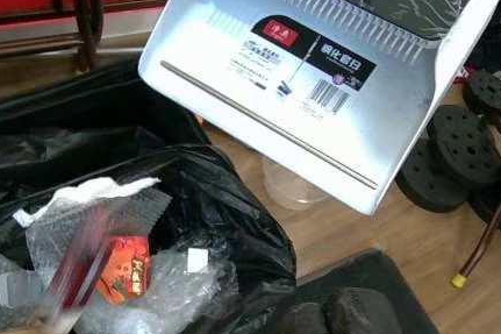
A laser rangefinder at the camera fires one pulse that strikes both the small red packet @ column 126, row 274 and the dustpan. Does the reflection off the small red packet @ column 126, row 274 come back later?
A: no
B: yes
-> B
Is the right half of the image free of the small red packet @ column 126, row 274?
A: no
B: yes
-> B
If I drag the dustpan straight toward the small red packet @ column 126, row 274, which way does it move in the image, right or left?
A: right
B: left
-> B
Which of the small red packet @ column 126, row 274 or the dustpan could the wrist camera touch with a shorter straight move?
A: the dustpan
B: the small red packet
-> A
